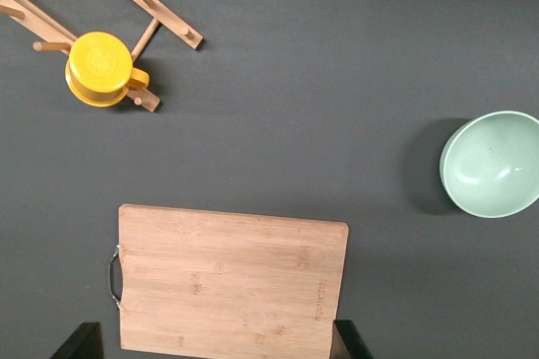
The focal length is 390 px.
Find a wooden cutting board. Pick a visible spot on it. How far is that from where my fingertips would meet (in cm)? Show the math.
Where the fingertips would meet: at (219, 346), depth ~ 16.4 cm
Wooden cutting board: at (232, 287), depth ~ 58.8 cm
Ahead = object depth - fingertip depth = 58.8 - 16.4 = 42.4 cm
Right of the fingertips ~ -0.6 cm
Down from the fingertips ~ 7.1 cm
Straight-line distance = sqrt(ahead**2 + right**2 + down**2) = sqrt(42.4**2 + (-0.6)**2 + 7.1**2) = 43.0 cm
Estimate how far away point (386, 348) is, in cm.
61.0
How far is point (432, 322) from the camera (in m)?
0.59
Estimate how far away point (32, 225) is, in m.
0.59
